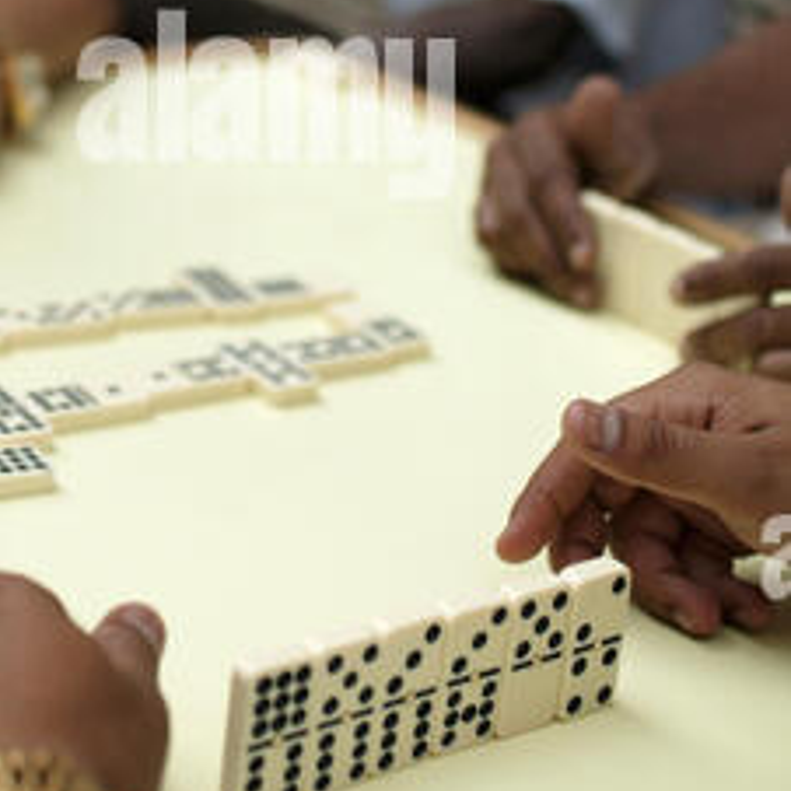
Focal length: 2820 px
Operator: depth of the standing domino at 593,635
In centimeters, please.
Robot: Its depth is about 80.9 centimeters.
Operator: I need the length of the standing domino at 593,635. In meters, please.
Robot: close to 0.046 meters
